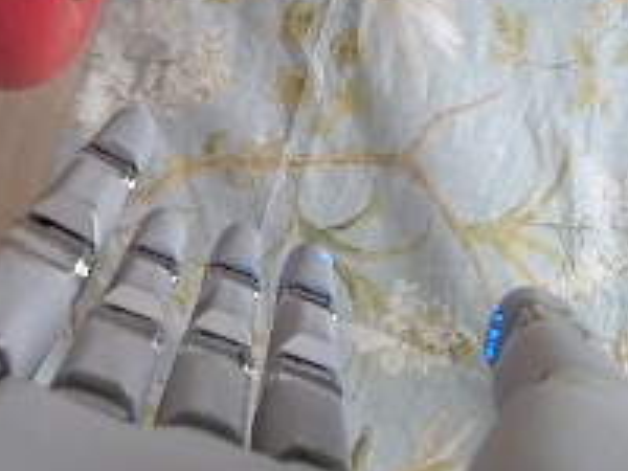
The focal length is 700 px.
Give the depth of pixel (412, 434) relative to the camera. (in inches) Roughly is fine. 23
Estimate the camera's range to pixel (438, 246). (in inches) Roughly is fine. 23
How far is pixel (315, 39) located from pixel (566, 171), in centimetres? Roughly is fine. 23
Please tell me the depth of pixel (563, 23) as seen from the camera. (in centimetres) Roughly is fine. 61
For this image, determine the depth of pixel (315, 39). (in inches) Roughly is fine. 22
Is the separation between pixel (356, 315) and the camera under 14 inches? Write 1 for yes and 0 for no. 0
